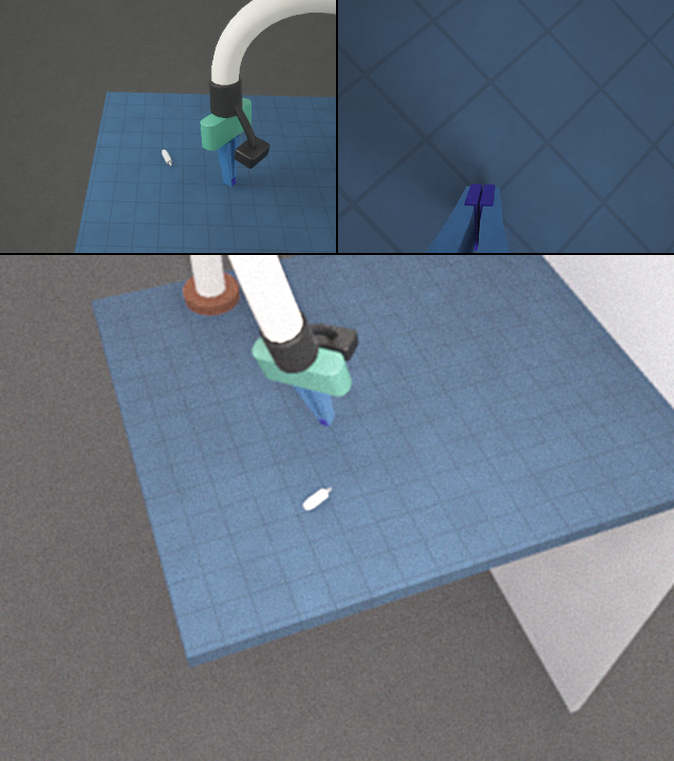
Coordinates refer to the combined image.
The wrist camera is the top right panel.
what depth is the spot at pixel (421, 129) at Approx. 10.7 centimeters.
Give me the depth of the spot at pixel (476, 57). Approx. 11.4 centimeters.
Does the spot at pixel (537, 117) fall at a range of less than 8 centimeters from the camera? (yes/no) No.
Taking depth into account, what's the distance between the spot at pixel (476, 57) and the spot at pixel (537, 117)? Approx. 4.7 centimeters.
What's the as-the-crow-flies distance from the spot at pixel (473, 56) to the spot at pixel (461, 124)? Approx. 3.8 centimeters.
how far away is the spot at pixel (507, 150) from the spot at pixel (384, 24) Approx. 9.3 centimeters.
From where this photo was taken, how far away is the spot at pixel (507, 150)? Approx. 11.1 centimeters.
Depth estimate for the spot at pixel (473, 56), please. Approx. 11.4 centimeters.
